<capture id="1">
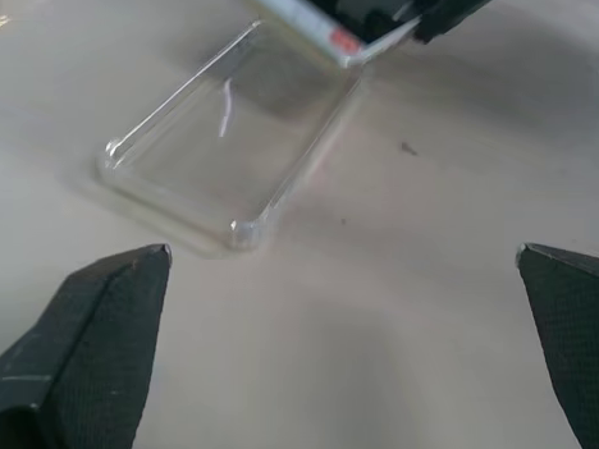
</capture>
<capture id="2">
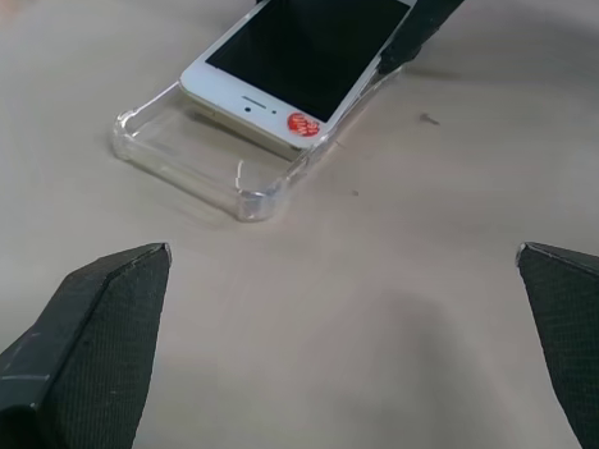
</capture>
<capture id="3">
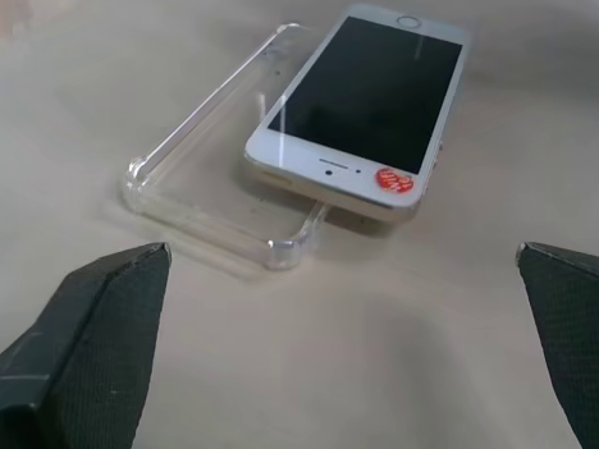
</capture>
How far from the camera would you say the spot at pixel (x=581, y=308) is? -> 78 millimetres
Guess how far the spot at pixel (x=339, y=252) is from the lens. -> 140 millimetres
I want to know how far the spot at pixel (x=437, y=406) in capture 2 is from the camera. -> 113 millimetres
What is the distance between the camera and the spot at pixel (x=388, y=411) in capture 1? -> 120 millimetres
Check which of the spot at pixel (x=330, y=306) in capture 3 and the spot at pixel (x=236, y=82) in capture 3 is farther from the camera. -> the spot at pixel (x=236, y=82) in capture 3
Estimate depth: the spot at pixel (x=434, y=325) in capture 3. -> 124 millimetres
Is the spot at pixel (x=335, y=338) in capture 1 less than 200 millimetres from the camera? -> yes
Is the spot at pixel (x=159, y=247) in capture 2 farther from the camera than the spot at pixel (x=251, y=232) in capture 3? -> no
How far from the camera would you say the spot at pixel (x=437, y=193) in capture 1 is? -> 181 millimetres
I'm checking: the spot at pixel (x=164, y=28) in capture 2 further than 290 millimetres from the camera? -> no
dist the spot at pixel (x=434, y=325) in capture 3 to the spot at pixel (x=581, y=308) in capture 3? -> 49 millimetres
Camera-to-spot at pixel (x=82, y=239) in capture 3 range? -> 133 millimetres
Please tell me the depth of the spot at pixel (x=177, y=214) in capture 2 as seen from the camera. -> 143 millimetres
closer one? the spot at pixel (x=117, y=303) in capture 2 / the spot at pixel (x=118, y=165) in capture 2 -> the spot at pixel (x=117, y=303) in capture 2
